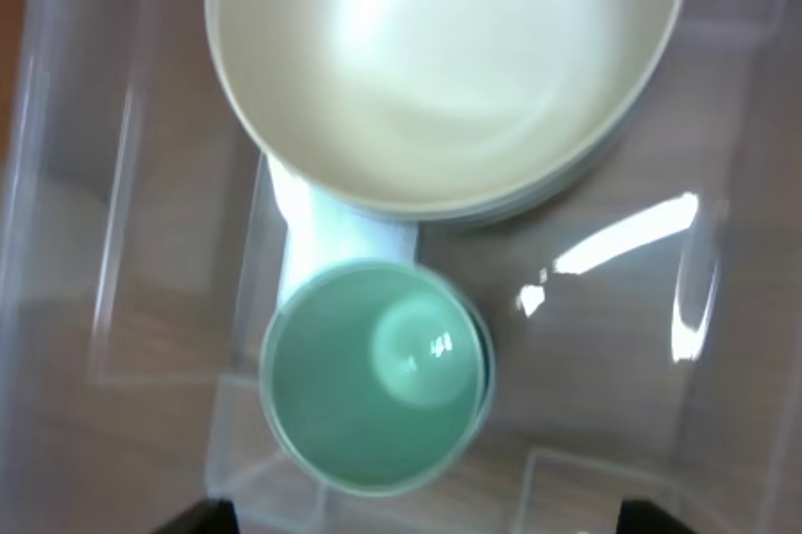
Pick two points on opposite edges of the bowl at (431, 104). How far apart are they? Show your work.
Real size: about 13.9 cm
Edges: (236, 110), (627, 110)
Apparent size = 627 - 236 = 391 px
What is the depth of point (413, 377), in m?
0.271
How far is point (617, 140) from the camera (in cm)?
27.6
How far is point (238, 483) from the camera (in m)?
0.330
